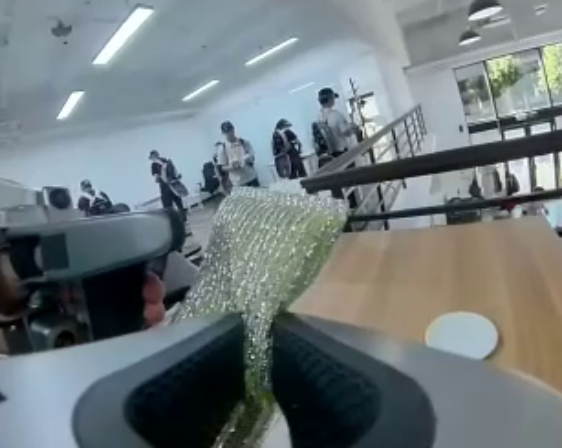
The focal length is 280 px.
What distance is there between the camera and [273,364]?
0.347ft

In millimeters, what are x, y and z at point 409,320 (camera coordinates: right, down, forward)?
(267, 207, 550)

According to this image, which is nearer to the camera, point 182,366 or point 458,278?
point 182,366

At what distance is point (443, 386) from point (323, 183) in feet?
2.462

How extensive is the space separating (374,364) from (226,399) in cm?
6.0

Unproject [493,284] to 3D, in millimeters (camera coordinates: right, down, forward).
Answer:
(464, 144, 532)

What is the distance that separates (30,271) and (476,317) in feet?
2.126

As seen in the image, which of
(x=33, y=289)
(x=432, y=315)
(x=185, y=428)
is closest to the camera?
(x=185, y=428)

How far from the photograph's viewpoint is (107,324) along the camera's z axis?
15.0 cm

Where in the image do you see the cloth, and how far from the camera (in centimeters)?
[259, 251], 11.4 centimeters

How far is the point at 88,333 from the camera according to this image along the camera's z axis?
0.483 feet

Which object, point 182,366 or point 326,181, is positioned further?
point 326,181

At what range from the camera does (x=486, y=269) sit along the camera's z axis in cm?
57.9

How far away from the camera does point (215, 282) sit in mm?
118

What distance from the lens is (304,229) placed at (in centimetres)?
11.1

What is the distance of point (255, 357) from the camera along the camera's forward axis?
10.7cm

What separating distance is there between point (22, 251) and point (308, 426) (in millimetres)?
163

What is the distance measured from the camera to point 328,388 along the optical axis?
7.9 cm

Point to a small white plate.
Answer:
(460,335)
